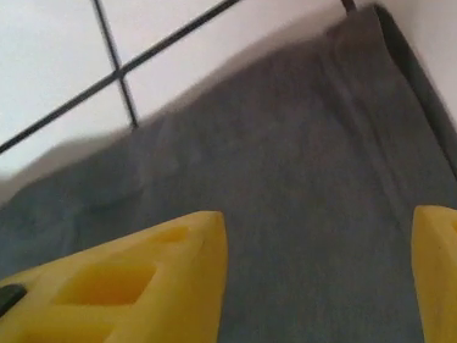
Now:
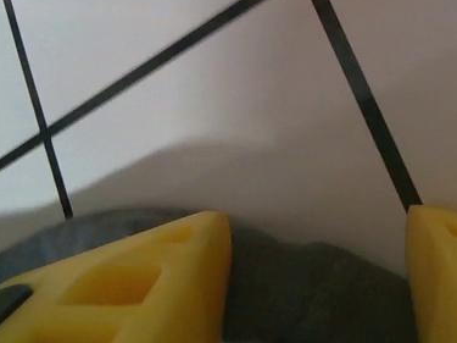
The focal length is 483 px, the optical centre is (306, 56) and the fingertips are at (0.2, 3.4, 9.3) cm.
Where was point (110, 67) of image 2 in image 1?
[175, 21]
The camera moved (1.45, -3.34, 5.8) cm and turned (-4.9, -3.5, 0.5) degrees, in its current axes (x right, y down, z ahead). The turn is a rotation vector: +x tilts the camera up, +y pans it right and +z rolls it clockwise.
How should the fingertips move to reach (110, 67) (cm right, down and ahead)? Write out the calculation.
Match in image 1: (175, 21)
Lens distortion: small
Corrected for the turn = (175, 21) rotated by (4.9, 3.5, -0.5) degrees = (205, -19)
Parallax in x = 205 − 110 = 95 px
Pixels from centre = 205 − 306 = -101 px
Depth = (focal length × move right − pixels from centre × move ahead) ÷ parallax = (483 × 1.45 − (-101) × 5.8) ÷ 95 = (700.35 − (-585.8)) ÷ 95 = 1286.15 ÷ 95 = 13.5 cm
Right of the camera = (x − centre x) × depth ÷ focal length = (110 − 306) × 13.5 ÷ 483 = -5.5 cm
Down from the camera = (y − centre y) × depth ÷ focal length = (67 − 56) × 13.5 ÷ 483 = 0.3 cm
From the fingertips = (right, down, depth) − fingertips = (-5.5, 0.3, 13.5) − (0.2, 3.4, 9.3) = (-5.7, -3.1, 4.2) cm
Between the fingers? no
